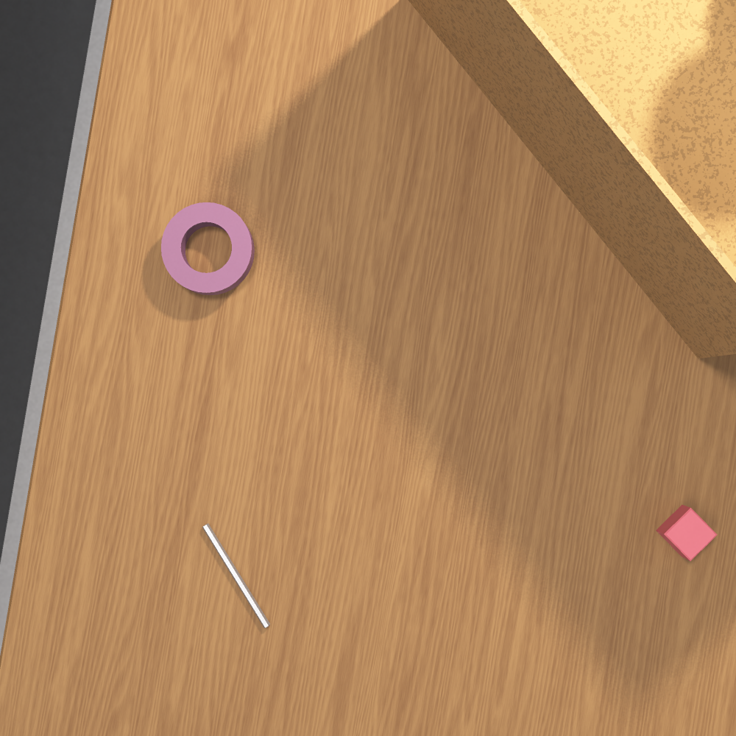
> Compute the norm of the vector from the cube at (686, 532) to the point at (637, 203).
Around 21.8 centimetres
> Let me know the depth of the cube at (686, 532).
Around 76.3 centimetres
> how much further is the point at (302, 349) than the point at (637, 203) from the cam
Around 11.8 centimetres
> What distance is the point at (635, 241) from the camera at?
Around 72.7 centimetres
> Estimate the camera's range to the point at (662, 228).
Around 66.4 centimetres
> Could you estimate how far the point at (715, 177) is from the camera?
Around 79.0 centimetres
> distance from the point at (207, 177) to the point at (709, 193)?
Around 32.2 centimetres
